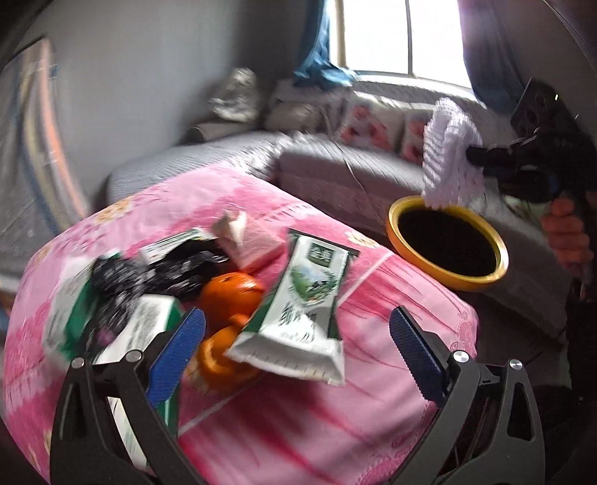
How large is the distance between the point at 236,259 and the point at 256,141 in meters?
1.317

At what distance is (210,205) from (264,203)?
0.102 meters

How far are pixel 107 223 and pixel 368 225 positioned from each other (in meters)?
0.935

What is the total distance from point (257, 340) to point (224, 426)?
7.9cm

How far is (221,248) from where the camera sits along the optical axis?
261 millimetres

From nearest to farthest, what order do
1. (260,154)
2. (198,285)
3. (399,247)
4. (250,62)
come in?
(198,285) < (399,247) < (260,154) < (250,62)

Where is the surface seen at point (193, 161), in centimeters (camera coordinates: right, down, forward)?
(-56.8, -43.6, 108.9)

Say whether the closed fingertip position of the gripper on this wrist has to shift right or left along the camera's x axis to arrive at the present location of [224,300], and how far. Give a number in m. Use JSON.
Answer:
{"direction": "left", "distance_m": 0.065}

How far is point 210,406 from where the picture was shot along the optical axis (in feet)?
0.444

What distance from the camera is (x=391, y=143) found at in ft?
3.696

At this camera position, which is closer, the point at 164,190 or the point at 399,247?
the point at 399,247

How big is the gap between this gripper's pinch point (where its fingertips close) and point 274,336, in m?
0.035

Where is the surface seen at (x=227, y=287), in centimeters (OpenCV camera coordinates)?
(-6.4, 4.0, 19.7)

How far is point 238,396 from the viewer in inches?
5.72

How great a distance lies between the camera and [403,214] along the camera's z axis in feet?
1.416

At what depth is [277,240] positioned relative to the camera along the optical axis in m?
0.274

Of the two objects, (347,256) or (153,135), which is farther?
(153,135)

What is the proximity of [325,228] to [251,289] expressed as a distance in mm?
151

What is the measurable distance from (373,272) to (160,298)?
21.9cm

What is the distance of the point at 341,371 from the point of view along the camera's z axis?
0.449 feet

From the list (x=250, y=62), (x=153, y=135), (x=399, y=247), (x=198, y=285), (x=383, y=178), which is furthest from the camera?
(x=250, y=62)

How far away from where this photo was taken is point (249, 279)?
8.34 inches

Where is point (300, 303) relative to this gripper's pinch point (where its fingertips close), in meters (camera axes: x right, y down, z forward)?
(0.001, 0.014, 0.049)

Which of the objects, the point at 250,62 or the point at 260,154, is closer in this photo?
the point at 260,154

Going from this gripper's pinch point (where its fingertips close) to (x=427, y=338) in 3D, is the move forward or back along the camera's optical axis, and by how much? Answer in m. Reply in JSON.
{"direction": "back", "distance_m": 0.054}

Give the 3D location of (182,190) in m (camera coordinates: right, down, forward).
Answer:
(-0.259, -0.115, 0.454)

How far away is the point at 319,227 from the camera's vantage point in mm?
320
